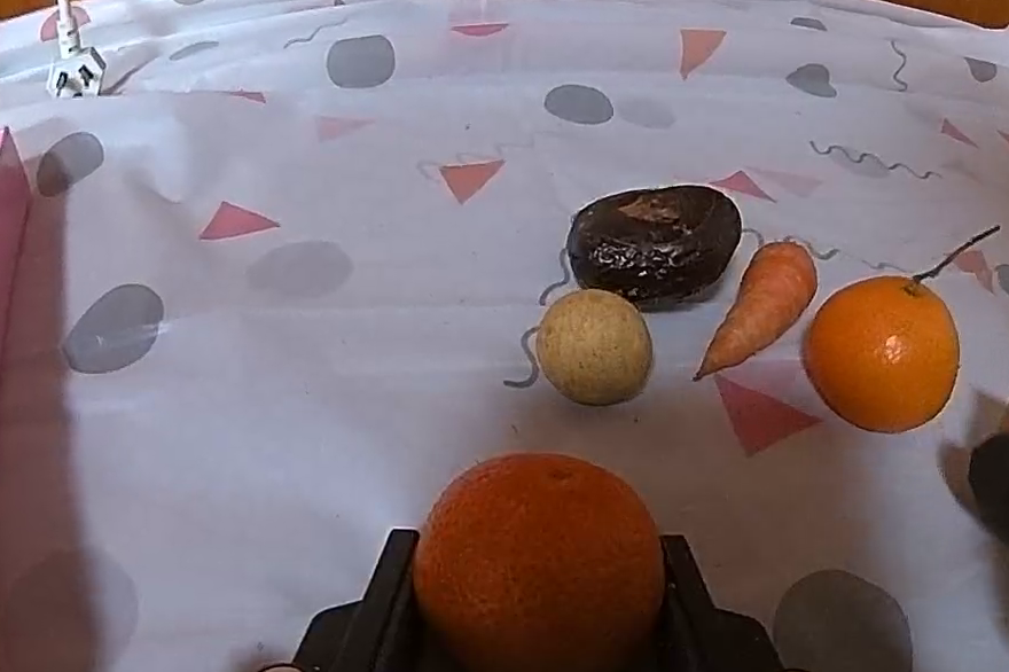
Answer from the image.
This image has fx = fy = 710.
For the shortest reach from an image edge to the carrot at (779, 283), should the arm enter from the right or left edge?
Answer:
right
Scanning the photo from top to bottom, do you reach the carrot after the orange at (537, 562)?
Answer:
no
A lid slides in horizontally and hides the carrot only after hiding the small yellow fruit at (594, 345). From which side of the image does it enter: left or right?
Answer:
left
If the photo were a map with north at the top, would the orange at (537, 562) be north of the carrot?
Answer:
no
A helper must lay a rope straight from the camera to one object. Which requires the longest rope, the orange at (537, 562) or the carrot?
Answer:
the carrot
